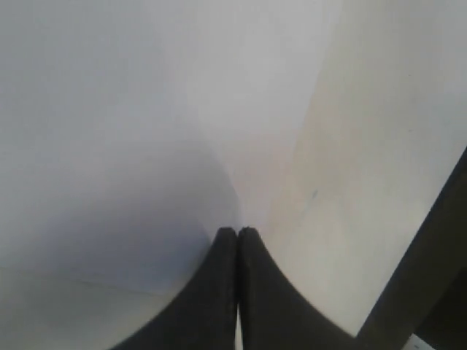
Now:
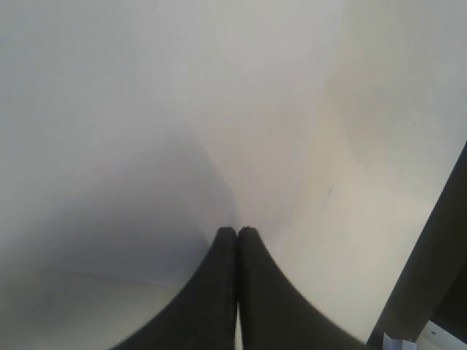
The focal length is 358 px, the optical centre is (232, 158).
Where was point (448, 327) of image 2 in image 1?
[432, 341]
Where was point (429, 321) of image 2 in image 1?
[413, 335]
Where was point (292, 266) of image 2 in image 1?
hidden
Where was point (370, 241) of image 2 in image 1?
[356, 248]
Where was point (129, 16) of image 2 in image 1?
out of view
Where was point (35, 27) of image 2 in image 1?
out of view
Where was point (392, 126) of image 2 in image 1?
[388, 127]
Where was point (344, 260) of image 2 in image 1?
[327, 266]
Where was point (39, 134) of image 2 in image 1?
out of view
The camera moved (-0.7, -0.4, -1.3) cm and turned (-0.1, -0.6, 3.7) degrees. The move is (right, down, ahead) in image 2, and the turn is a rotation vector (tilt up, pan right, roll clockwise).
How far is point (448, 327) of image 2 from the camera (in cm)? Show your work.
Match in image 1: (432, 341)
Lens distortion: small
Corrected for the turn = (432, 341) rotated by (0.1, 0.6, -3.7) degrees = (448, 328)
Shift in y = 328 - 327 = 1 px, too small to triangulate
Estimated depth ≈ 47.2 cm
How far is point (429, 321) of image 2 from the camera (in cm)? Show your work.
Match in image 1: (413, 335)
Lens distortion: small
Corrected for the turn = (413, 335) rotated by (0.1, 0.6, -3.7) degrees = (429, 323)
Shift in y = 323 - 321 = 2 px, too small to triangulate
Estimated depth ≈ 49.6 cm
